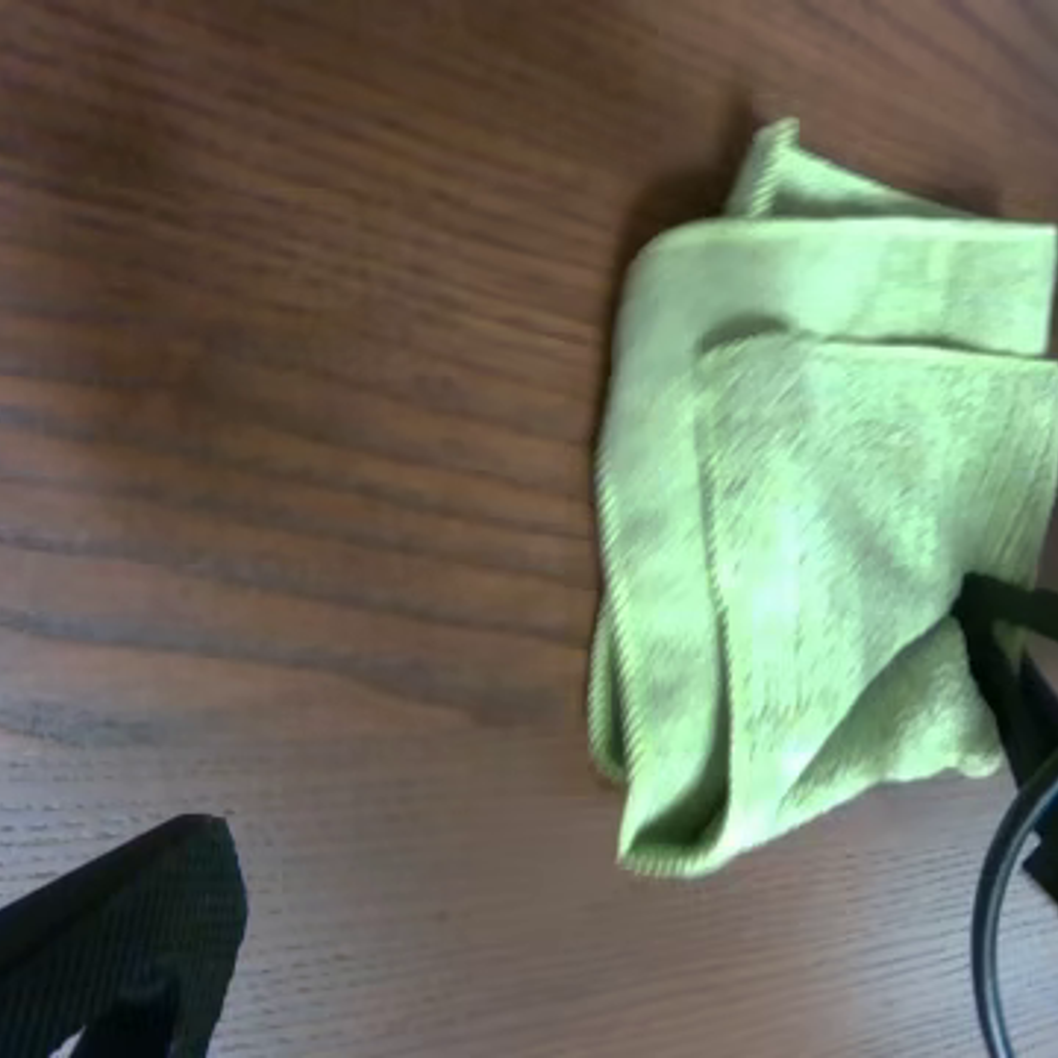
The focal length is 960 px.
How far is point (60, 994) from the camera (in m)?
0.070
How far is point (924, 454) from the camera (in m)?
0.282
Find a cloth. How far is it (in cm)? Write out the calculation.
Pixel: (830, 436)
Edges: (772, 840), (869, 180)
Span in pixels = √((869 - 772)² + (840 - 180)²) = 667 px
Actual span ≈ 18.6 cm
Distance = focal length × actual span / span in pixels = 960 × 18.6 / 667 = 26.8 cm
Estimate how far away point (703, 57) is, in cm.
23.8
